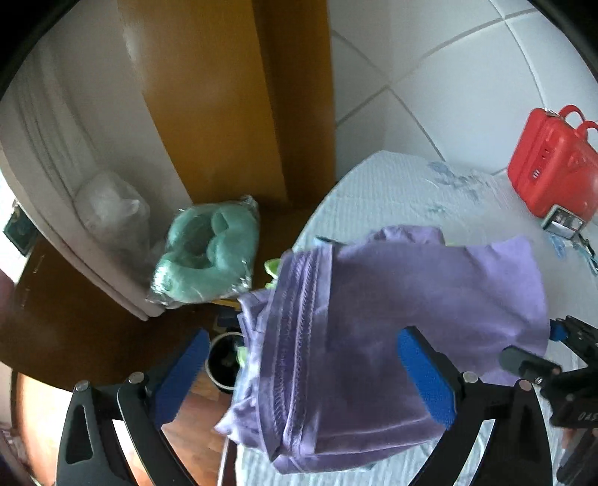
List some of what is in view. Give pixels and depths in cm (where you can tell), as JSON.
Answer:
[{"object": "red case", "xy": [553, 176]}, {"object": "white-clothed table", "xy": [392, 187], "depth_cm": 40.6}, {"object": "purple garment", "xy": [411, 299]}, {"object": "dark pot", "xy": [224, 359]}, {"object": "phone", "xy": [564, 222]}]

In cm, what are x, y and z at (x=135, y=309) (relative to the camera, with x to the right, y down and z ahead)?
(-94.4, 28.8, 104.2)

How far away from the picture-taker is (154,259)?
1.038m

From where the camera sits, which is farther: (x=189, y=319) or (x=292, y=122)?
(x=189, y=319)

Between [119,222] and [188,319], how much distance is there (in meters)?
0.700

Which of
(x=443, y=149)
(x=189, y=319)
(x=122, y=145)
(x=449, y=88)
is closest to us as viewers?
(x=449, y=88)

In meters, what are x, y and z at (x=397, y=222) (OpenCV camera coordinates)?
(0.158, -0.059, 0.354)

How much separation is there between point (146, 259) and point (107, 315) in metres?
0.438

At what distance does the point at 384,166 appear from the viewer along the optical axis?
1.472 ft

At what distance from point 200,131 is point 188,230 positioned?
0.274 meters

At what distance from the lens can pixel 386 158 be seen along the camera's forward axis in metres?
0.467

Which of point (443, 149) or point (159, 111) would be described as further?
point (443, 149)

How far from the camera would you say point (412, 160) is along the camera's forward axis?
46.2 cm

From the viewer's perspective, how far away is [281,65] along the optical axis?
380 mm

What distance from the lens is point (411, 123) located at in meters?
0.502

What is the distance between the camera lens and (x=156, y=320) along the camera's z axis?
1.234m

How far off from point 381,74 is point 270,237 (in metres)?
0.537

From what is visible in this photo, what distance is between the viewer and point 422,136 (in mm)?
521
